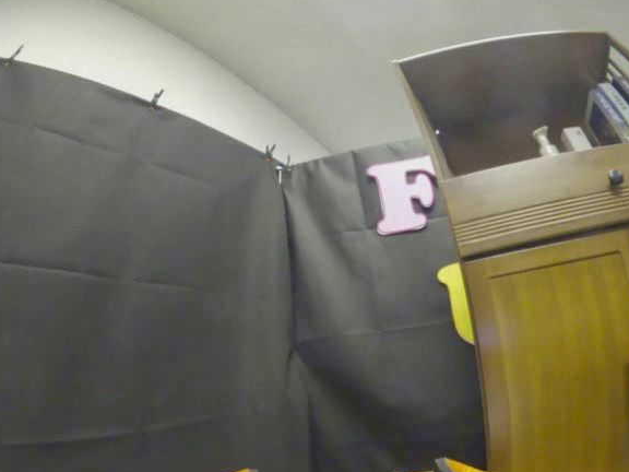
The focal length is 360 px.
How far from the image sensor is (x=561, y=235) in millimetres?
456

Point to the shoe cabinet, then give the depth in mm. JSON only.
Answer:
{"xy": [594, 337], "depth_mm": 378}

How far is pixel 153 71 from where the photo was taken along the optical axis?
64.75 inches

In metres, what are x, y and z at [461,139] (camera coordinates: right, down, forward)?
(0.457, -0.372, 1.022)

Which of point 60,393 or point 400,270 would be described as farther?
point 400,270

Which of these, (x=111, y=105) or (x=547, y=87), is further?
(x=111, y=105)

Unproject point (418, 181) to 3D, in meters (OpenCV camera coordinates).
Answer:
(0.402, -0.252, 1.323)

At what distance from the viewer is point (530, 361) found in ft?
1.381

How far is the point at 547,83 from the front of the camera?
0.771 m

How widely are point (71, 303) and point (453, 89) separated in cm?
113.5

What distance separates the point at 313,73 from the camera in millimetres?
2546

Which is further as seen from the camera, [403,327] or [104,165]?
[403,327]

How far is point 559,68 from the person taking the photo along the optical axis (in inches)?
27.68

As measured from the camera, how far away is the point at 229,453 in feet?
2.315

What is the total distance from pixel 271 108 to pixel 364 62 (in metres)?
0.849

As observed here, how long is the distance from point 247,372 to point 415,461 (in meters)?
0.650

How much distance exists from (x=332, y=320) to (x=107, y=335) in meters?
0.740

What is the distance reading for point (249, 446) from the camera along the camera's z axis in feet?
2.499
